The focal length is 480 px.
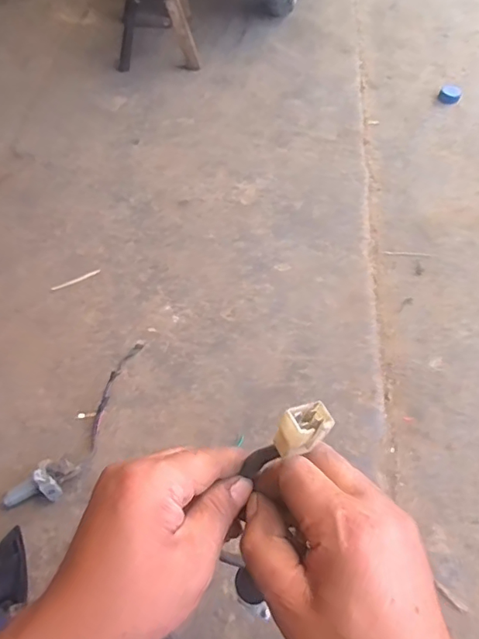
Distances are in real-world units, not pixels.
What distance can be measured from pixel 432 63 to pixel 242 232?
3.357ft

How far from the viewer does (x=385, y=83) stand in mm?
1530

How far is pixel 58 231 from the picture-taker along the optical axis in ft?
3.57

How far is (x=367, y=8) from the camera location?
178.8cm

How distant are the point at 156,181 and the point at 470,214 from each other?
78.8cm

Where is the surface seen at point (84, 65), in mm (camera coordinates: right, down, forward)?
(-494, -811, 1516)

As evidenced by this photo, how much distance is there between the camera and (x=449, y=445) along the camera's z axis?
889 millimetres

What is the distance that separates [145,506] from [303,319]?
0.78 metres

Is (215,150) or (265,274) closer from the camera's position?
(265,274)

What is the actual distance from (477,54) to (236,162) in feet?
3.33

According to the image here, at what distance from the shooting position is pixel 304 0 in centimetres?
175.4

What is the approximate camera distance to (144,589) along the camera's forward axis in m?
0.23

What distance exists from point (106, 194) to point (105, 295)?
12.06 inches

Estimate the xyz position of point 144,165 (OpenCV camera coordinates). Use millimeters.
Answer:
(-249, -403, 1251)

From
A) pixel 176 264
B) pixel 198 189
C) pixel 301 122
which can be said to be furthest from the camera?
pixel 301 122

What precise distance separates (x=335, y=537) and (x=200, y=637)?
567mm

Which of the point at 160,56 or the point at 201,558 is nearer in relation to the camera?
the point at 201,558

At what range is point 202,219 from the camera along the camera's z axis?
1.15m

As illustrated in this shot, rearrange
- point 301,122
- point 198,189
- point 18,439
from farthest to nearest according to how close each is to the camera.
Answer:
point 301,122 > point 198,189 > point 18,439

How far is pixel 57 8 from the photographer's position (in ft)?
6.08

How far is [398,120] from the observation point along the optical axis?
4.689ft

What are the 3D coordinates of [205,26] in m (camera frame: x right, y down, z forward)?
(-0.113, -0.974, 1.598)

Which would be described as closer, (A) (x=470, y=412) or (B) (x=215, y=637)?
(B) (x=215, y=637)
